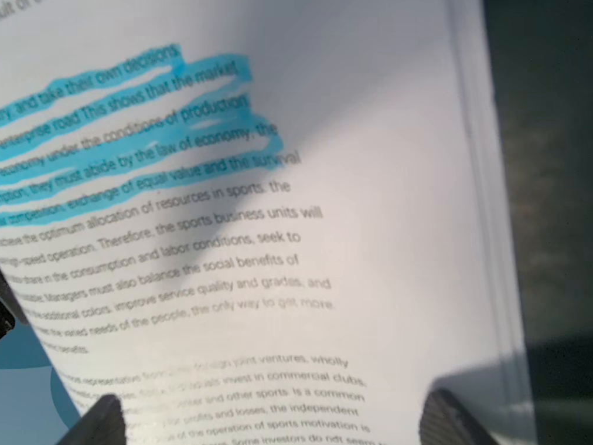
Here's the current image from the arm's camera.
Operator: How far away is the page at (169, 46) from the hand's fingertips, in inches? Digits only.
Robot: 3.2
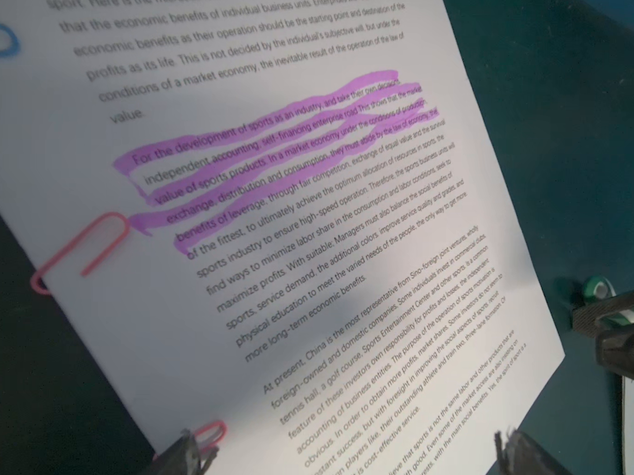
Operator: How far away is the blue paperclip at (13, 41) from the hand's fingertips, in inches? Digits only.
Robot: 5.8
